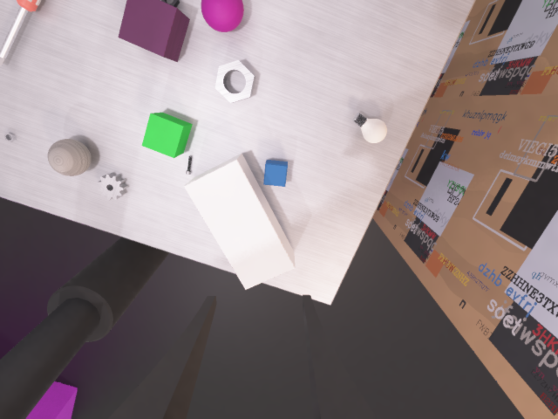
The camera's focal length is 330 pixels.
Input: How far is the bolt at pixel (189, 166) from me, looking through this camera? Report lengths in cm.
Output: ~40.5 cm
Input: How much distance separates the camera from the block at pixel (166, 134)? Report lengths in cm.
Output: ~36.2 cm
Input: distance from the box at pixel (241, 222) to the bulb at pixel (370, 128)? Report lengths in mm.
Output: ~178 mm
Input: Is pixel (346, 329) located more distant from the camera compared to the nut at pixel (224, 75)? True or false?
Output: True
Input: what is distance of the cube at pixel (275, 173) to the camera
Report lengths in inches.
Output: ~15.1 in
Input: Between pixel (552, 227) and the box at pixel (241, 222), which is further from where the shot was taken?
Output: Pixel (552, 227)
